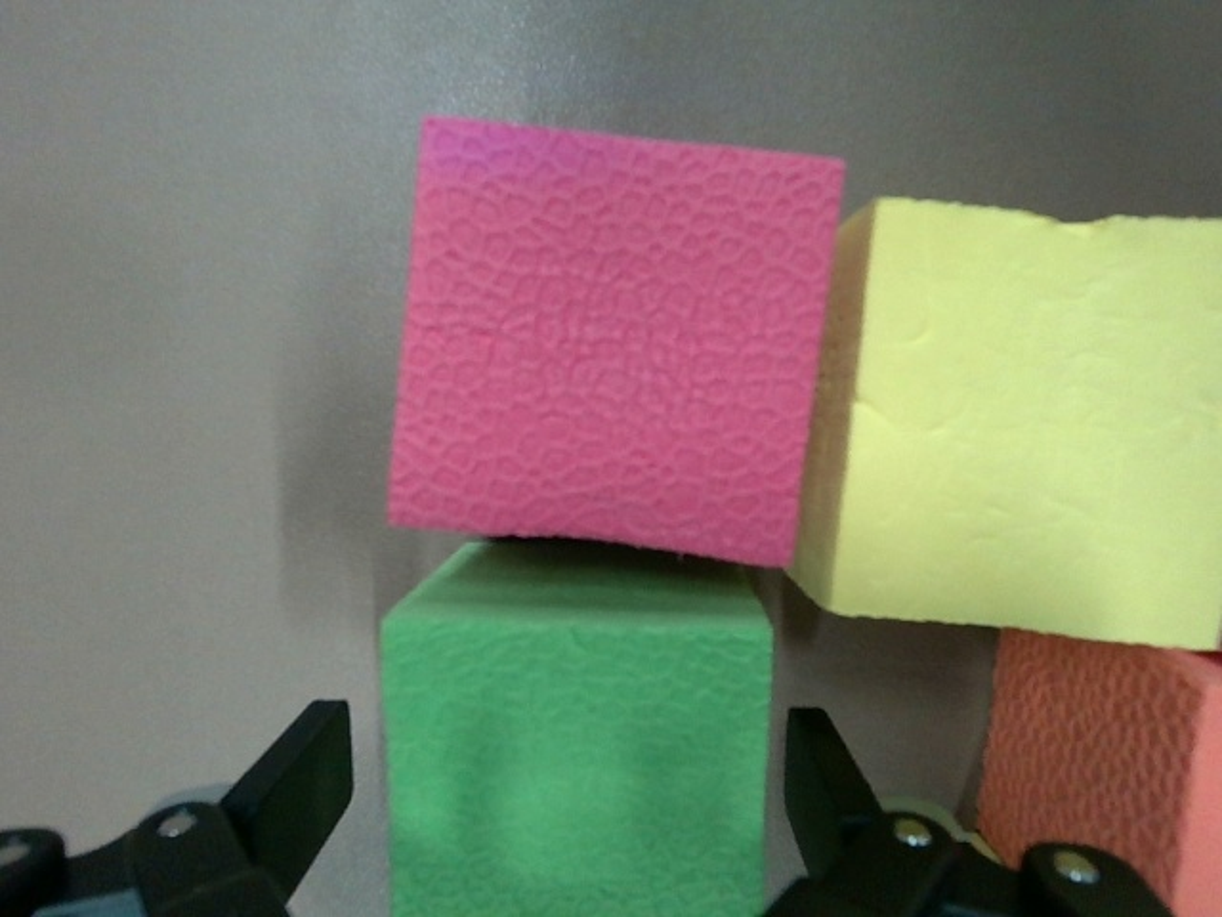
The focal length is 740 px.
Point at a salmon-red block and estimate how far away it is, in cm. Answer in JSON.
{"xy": [1108, 767], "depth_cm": 12.9}
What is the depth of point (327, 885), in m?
0.174
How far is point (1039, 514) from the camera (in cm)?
10.8
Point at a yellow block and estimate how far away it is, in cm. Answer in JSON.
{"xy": [1022, 423], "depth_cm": 10.7}
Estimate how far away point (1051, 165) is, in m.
0.161
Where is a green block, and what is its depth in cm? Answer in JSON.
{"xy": [577, 746], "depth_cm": 10.5}
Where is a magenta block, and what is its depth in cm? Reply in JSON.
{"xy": [615, 344], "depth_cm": 10.7}
